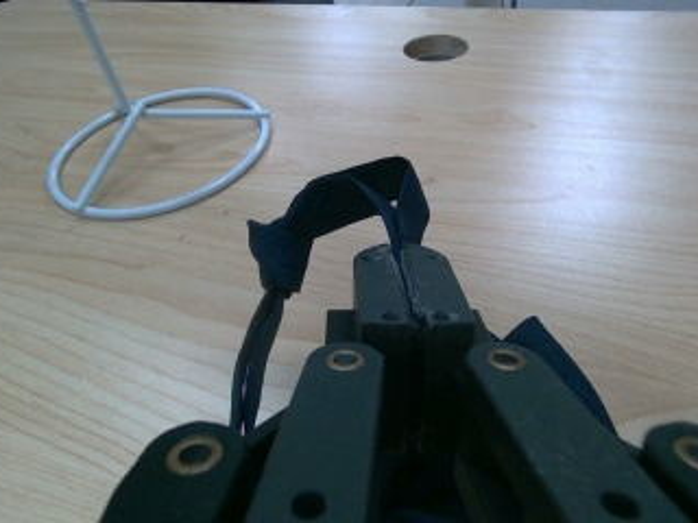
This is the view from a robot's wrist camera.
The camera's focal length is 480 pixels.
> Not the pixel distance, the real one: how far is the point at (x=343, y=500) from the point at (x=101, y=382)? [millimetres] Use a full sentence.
A string stretched from the point at (x=343, y=500) to the point at (x=101, y=382) would measure 170 millimetres.
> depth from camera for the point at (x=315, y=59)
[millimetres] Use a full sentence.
The estimated depth of the point at (x=315, y=59) from the camera is 366 millimetres.
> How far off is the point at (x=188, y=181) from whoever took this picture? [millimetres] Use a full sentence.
Relative to the camera, the point at (x=188, y=181) sits at a depth of 272 millimetres.
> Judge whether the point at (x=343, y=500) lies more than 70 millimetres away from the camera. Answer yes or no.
no
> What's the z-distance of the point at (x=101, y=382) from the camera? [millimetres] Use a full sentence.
Along the camera's viewing axis, the point at (x=101, y=382) is 186 millimetres out.
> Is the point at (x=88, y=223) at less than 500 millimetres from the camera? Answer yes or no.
yes
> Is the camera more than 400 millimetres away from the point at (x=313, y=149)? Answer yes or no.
no
